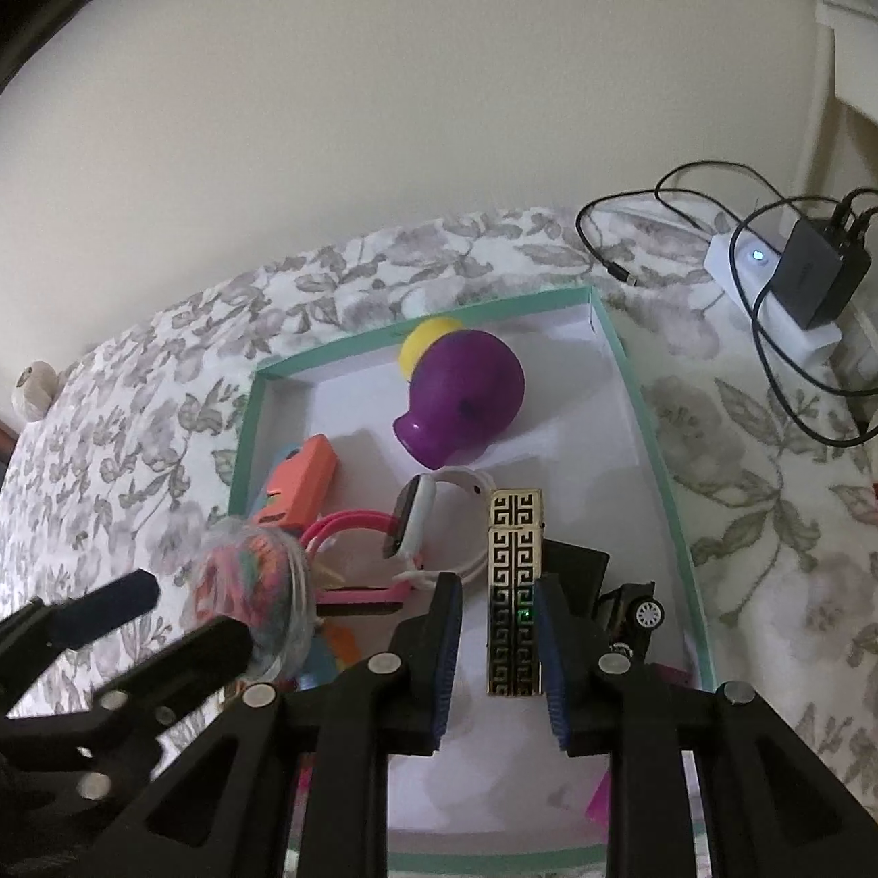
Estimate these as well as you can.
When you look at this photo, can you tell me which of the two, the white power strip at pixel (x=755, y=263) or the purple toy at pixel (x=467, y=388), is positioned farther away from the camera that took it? The white power strip.
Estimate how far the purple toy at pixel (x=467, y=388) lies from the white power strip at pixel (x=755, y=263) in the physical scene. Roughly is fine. Around 23 cm.
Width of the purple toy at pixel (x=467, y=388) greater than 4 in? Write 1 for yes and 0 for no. 0
